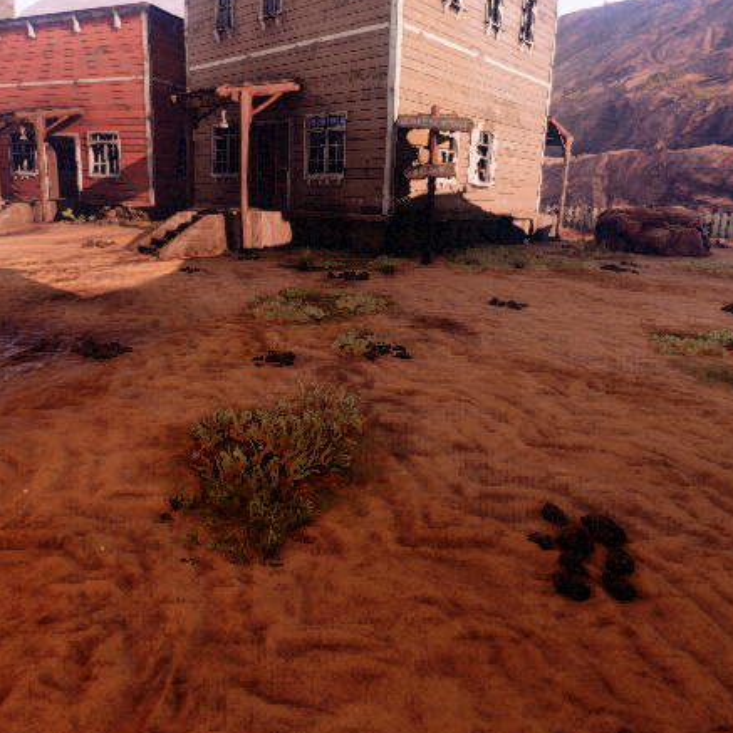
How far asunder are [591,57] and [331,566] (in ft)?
172

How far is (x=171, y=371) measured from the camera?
474cm

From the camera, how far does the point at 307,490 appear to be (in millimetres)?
3022

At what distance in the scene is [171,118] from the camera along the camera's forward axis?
1734 cm

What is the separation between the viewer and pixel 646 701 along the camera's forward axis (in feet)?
6.37

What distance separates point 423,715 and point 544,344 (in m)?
4.79

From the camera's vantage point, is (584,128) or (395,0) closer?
(395,0)

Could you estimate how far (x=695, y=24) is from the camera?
3995 centimetres

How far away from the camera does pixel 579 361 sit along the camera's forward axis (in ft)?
18.3

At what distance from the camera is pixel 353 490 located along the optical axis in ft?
10.0

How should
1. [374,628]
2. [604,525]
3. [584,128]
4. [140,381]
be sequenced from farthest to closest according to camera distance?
[584,128], [140,381], [604,525], [374,628]

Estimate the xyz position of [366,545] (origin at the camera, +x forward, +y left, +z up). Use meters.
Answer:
(2.62, 0.01, -0.82)

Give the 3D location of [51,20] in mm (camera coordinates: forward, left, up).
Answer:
(16652, 10793, 11793)

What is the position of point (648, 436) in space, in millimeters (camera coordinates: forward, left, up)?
(3934, -1970, -470)

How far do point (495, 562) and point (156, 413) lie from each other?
2520mm

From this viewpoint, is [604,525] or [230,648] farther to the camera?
[604,525]

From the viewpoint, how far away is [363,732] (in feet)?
5.85

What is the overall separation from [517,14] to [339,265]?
31.2ft

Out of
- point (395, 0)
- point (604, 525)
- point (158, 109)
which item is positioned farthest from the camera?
point (158, 109)

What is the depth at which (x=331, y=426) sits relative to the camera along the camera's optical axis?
11.8 feet

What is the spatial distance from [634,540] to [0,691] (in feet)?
8.70

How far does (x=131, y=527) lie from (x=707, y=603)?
2544 mm

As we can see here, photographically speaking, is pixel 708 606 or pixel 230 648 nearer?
pixel 230 648
